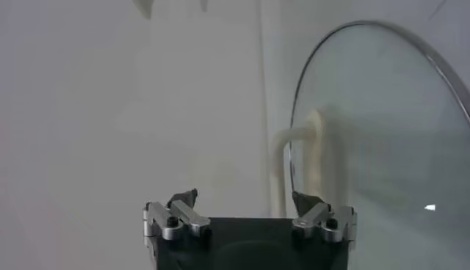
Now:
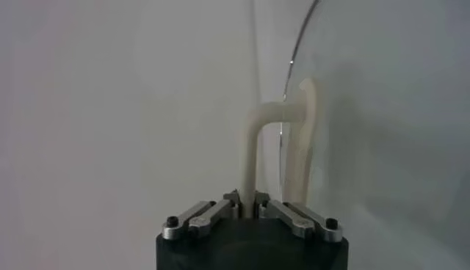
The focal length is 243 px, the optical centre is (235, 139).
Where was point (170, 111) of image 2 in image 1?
[181, 161]
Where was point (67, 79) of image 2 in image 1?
[94, 131]
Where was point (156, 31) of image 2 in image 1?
[175, 94]
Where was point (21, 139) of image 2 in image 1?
[43, 183]
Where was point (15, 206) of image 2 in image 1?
[22, 251]
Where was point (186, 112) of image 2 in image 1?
[196, 163]
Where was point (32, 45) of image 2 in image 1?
[70, 103]
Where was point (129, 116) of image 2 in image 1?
[144, 165]
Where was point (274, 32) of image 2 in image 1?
[274, 98]
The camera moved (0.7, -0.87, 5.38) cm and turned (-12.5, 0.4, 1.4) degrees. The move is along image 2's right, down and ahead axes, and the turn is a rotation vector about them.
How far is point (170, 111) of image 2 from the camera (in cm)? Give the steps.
Same point in image 1: (181, 161)
Lens distortion: small
With the camera's turn undone = (181, 161) rotated by (12.5, -0.4, -1.4) degrees = (179, 109)
Disparity in x = 179 - 170 = 9 px, too small to triangulate
Estimated depth: about 50.4 cm
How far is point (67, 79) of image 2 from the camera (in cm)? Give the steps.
Same point in image 1: (94, 131)
Lens distortion: small
With the camera's turn undone = (94, 131) rotated by (12.5, -0.4, -1.4) degrees = (87, 80)
Disparity in x = 87 - 67 = 20 px
Pixels from centre = 87 - 235 = -148 px
Depth = (focal length * move right - pixels from centre * move ahead) / disparity = (243 * 0.7 - (-148) * 5.38) / 20 = (170.1 - (-796.24)) / 20 = 966.34 / 20 = 48.3 cm
